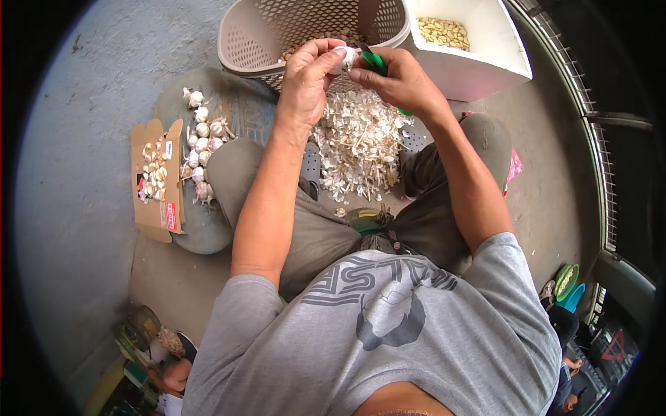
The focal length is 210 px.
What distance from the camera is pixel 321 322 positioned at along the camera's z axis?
0.235 metres

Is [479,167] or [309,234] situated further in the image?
[309,234]

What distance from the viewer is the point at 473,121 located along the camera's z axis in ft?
0.985

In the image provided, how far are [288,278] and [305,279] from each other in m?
0.034

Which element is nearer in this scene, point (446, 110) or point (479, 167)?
point (446, 110)

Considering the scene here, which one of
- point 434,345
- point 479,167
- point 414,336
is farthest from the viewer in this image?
point 479,167

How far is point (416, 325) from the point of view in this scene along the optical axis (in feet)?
0.699

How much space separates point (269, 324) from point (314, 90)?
0.293 m

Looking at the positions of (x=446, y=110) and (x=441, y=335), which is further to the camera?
(x=446, y=110)

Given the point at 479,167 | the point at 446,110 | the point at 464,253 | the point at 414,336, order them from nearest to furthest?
the point at 414,336
the point at 446,110
the point at 479,167
the point at 464,253

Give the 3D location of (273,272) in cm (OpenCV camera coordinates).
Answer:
(-10.8, 8.8, 32.4)

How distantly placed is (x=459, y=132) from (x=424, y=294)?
0.221 meters

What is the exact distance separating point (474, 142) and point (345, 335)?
0.365 meters

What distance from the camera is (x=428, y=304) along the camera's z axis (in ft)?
0.780

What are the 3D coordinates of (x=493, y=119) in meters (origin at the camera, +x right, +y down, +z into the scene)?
(0.279, -0.179, 0.282)

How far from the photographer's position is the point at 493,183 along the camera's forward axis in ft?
0.835

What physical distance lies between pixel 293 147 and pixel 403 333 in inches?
10.61

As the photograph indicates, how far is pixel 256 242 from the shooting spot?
29.4 cm

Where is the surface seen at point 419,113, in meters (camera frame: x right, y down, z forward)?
(0.100, -0.134, 0.235)

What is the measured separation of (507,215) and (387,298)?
22.9cm

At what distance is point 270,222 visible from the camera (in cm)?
29.3

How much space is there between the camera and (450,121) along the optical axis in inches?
8.85

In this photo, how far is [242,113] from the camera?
481mm
